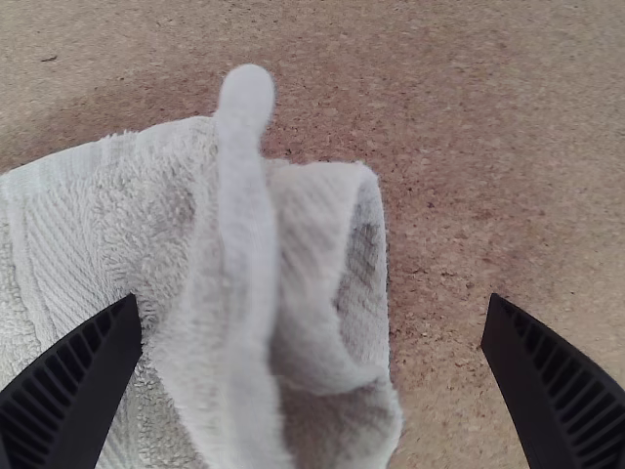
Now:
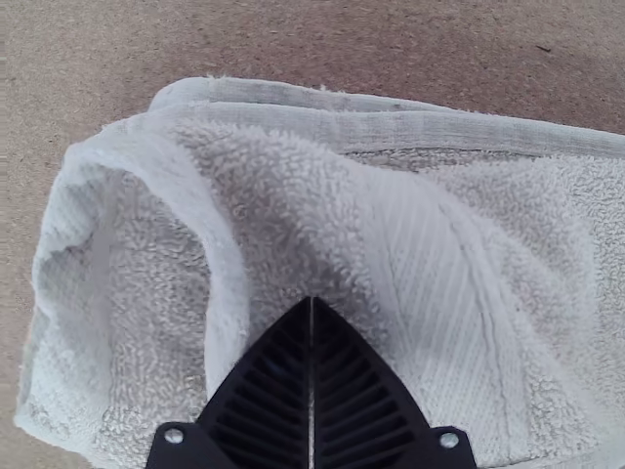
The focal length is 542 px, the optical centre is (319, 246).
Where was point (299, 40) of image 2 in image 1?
out of view
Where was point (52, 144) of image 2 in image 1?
out of view
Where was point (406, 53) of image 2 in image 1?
out of view
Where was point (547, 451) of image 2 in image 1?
out of view
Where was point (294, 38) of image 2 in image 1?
out of view
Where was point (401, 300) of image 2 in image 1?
out of view
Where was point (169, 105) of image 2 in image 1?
out of view
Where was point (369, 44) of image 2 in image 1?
out of view
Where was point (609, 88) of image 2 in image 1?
[127, 59]
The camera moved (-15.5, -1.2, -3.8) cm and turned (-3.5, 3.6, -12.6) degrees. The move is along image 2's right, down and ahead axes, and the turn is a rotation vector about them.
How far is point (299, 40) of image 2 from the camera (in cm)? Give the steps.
Match in image 1: out of view, so can't triangulate
Estimated depth ≈ 16.2 cm
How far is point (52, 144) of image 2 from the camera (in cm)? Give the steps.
Match in image 1: out of view, so can't triangulate
Estimated depth ≈ 16.3 cm
